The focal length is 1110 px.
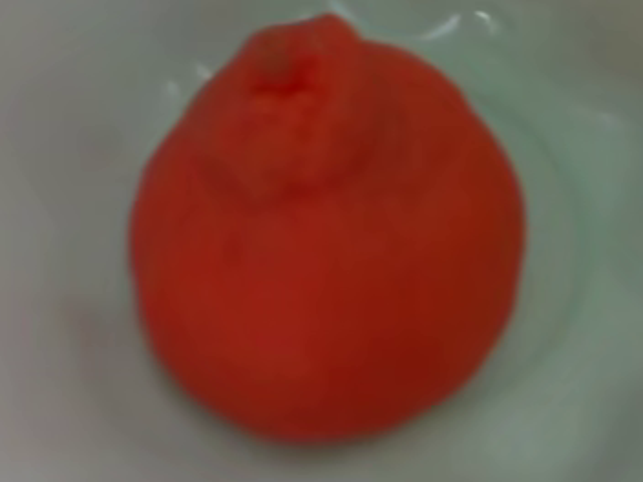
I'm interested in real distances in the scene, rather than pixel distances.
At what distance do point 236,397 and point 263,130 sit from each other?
0.05m

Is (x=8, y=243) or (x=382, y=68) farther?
(x=8, y=243)

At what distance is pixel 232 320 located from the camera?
194mm

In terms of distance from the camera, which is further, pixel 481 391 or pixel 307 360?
pixel 481 391

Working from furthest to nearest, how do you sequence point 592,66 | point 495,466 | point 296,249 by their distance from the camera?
point 592,66
point 495,466
point 296,249

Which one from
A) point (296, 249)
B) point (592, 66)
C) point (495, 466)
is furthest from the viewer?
point (592, 66)

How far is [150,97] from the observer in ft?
0.88

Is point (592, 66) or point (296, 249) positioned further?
point (592, 66)

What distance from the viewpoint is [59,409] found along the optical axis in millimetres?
217

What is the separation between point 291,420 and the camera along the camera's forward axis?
8.01 inches

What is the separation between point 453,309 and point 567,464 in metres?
0.04

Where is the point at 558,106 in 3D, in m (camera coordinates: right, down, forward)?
(0.057, -0.032, 0.266)

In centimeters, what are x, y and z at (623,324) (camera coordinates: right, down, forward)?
(6.4, 1.8, 23.5)

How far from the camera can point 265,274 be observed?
18.9cm

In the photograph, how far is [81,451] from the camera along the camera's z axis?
212mm

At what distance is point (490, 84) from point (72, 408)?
0.410ft

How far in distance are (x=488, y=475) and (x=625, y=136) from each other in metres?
0.09

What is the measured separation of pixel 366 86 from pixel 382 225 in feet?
0.08

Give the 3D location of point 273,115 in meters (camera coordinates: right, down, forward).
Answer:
(-0.008, -0.020, 0.179)

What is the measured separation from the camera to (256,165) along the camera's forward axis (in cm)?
18.2

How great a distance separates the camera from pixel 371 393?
200mm

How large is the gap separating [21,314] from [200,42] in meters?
0.09

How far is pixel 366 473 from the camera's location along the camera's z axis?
223mm
